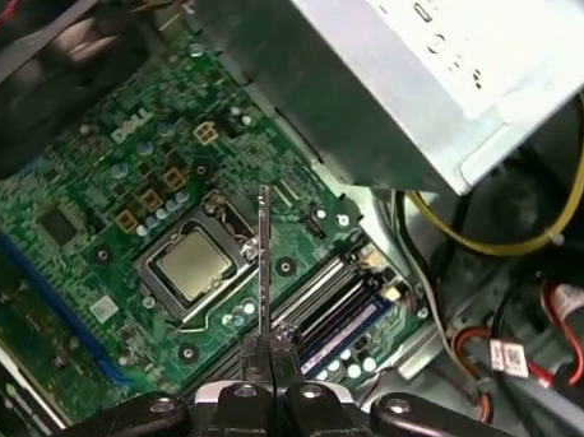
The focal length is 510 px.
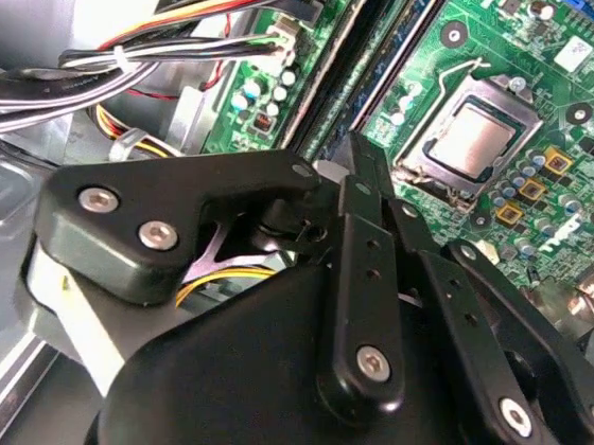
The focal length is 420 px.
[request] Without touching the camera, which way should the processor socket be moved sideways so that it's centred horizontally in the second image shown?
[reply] left
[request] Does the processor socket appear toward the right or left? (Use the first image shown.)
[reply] left
